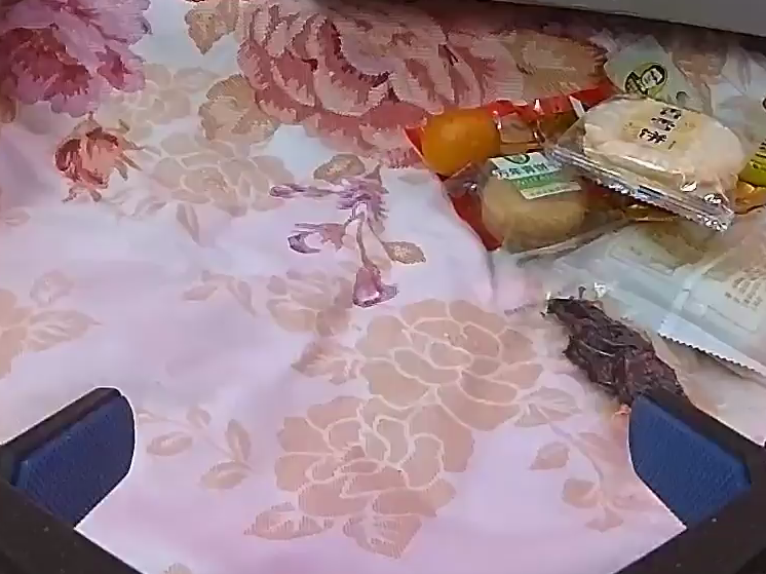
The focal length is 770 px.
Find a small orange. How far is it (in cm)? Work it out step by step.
Location: (455, 140)
Edges: (422, 154), (496, 123)
Span in pixels = √((496 - 422)² + (154 - 123)²) = 80 px
Actual span ≈ 3.6 cm
Distance from the camera = focal length · actual span / span in pixels = 770 · 3.6 / 80 = 34.6 cm
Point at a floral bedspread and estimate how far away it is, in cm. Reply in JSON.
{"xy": [158, 182], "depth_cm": 34.0}
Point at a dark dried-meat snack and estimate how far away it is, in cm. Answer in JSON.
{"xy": [620, 362], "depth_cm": 25.3}
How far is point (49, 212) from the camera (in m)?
0.30
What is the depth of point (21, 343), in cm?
23.1
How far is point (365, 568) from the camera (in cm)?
17.9
